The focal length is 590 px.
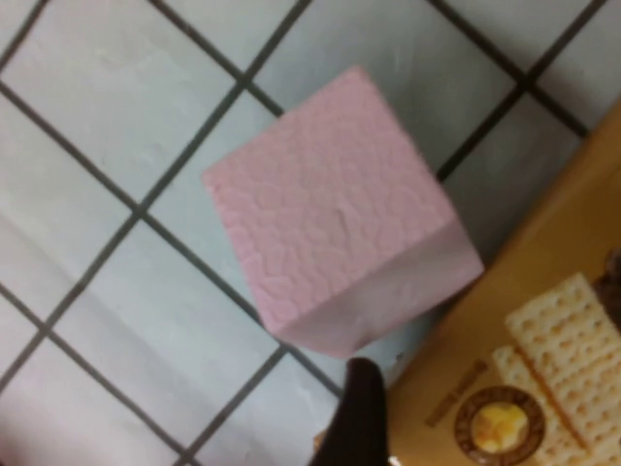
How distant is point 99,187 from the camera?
0.495ft

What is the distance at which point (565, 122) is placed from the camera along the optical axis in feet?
0.445

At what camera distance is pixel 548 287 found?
0.407 feet

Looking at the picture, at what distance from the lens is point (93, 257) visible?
15.3 cm

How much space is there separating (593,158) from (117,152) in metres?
0.110

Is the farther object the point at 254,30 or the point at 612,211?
the point at 254,30

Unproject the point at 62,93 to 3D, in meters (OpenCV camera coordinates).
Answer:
(-0.062, -0.038, 0.149)

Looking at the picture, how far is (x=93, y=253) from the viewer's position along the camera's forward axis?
6.02 inches

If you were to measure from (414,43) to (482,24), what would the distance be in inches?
0.61

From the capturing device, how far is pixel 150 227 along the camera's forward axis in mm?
150

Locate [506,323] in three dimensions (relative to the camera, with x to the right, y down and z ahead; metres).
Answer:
(0.042, 0.017, 0.126)

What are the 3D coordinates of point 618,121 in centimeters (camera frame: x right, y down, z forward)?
(6.5, -2.6, 12.4)

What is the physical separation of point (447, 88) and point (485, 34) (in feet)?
0.047

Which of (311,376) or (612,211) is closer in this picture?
(612,211)

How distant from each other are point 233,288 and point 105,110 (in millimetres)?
55

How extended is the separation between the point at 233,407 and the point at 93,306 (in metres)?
0.045

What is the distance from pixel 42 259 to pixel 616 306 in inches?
5.40

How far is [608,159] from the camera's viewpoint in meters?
0.121

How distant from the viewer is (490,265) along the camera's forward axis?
0.426ft

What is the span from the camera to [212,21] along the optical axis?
143mm

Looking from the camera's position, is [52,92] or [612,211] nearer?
[612,211]
